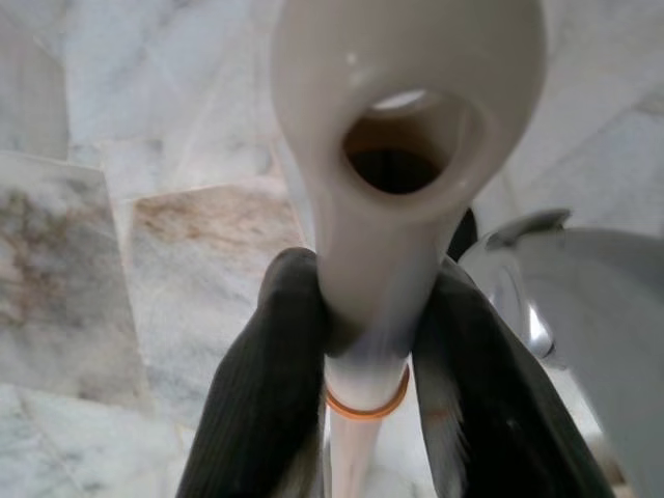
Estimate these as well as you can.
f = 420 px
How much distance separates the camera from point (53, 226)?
approximately 72.8cm
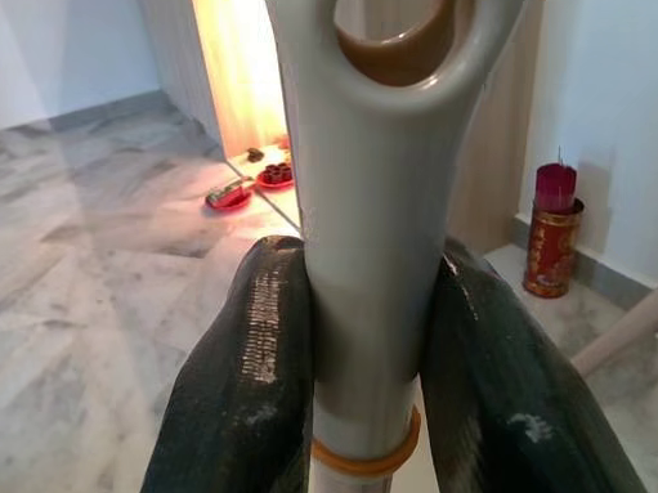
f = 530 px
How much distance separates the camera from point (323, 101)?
approximately 6.0cm
